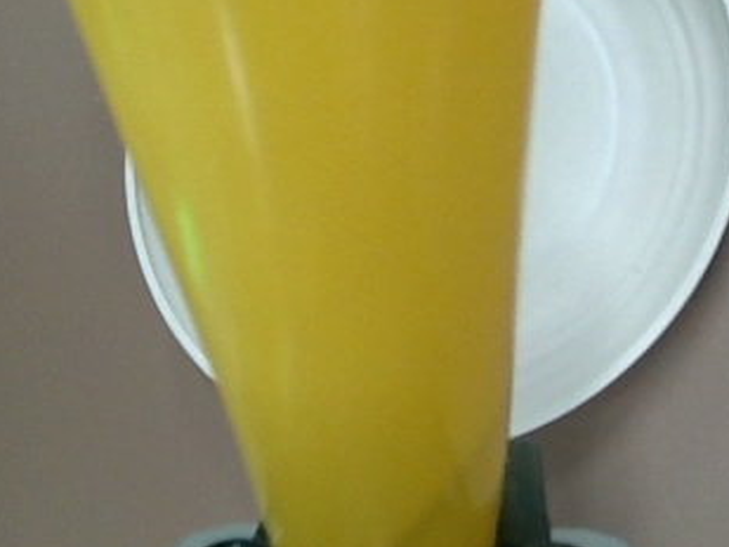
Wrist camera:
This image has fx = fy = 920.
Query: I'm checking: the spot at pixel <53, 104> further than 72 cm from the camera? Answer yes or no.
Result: No
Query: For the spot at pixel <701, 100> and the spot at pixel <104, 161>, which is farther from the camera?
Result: The spot at pixel <104, 161>
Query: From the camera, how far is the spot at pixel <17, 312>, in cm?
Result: 35.6 cm
